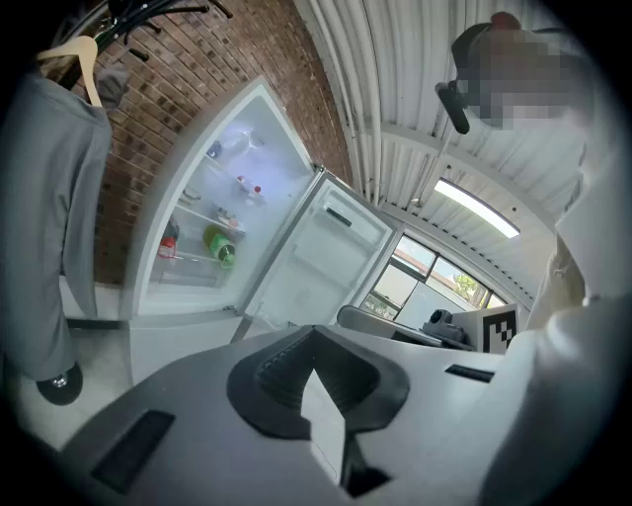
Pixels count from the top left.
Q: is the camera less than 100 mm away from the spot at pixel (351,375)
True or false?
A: true
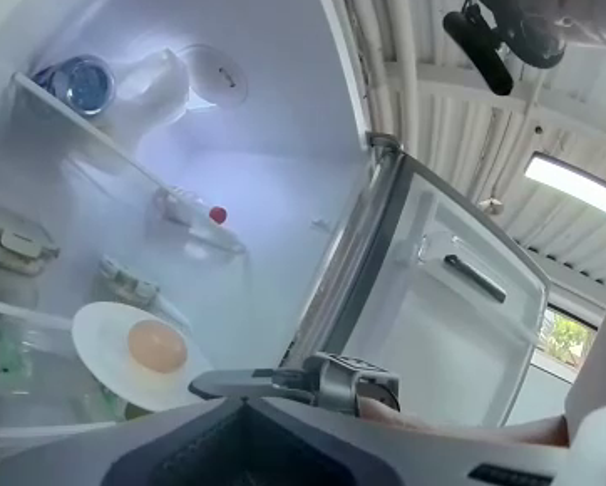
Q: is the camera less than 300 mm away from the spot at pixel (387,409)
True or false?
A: true
